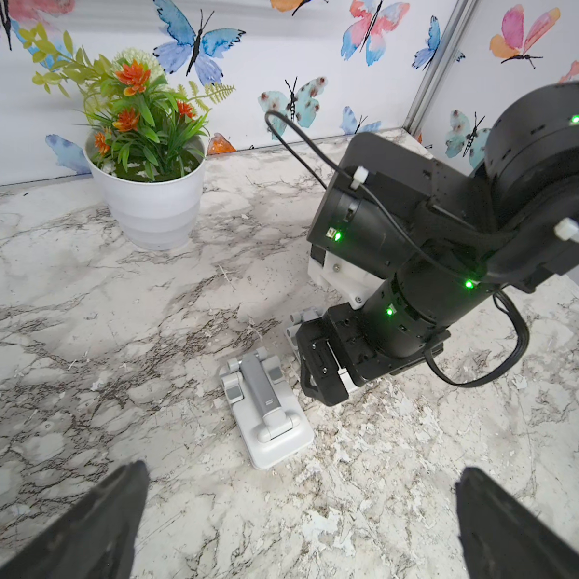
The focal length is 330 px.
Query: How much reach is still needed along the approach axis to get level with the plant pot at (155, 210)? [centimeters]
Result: Roughly 30.7cm ahead of the tips.
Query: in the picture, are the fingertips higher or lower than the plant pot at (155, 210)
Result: The fingertips are lower in the picture.
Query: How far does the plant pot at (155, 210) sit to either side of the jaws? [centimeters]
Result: Should be 16.0cm left.
